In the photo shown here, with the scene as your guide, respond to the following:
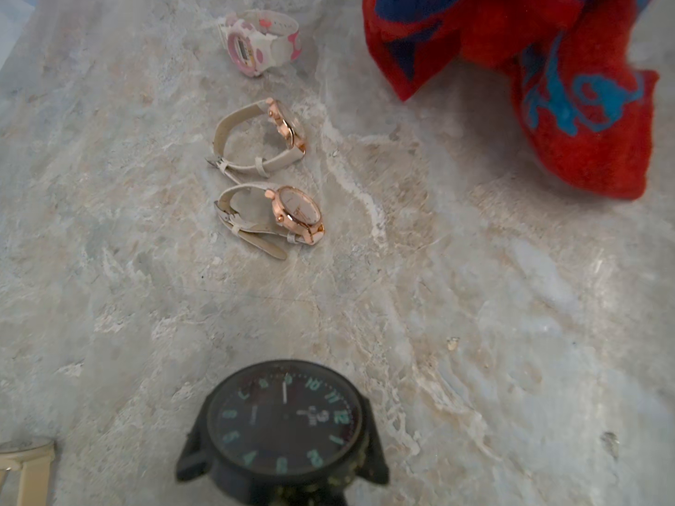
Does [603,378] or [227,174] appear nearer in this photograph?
[603,378]

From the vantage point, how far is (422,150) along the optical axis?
17.8 centimetres

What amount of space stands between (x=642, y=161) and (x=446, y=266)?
79mm

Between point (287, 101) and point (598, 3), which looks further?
point (287, 101)

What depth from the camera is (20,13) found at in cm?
39.2

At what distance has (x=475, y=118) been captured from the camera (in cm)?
17.7

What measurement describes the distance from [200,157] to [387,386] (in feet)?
0.612

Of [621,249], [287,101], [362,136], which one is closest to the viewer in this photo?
[621,249]

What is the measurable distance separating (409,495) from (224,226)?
0.531ft

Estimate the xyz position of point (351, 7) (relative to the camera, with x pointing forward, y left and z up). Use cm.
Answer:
(22.8, -0.9, 16.1)

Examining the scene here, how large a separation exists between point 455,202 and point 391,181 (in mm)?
35

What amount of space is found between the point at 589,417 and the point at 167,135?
11.35 inches

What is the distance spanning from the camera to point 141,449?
0.510 ft

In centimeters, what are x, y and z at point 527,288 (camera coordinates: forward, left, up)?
(14.3, -8.1, -1.5)

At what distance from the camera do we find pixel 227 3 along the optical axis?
267 mm

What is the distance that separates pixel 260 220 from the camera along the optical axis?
0.184m

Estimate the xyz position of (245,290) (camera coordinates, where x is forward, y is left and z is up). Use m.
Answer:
(0.173, 0.053, -0.020)

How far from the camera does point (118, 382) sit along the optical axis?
0.172m

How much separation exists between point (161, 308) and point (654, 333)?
234 millimetres

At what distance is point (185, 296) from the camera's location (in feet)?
0.596

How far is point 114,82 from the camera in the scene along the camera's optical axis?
0.274 metres

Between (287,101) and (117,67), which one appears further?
(117,67)

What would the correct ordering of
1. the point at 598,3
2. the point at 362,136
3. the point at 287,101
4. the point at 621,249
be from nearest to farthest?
the point at 598,3 < the point at 621,249 < the point at 362,136 < the point at 287,101
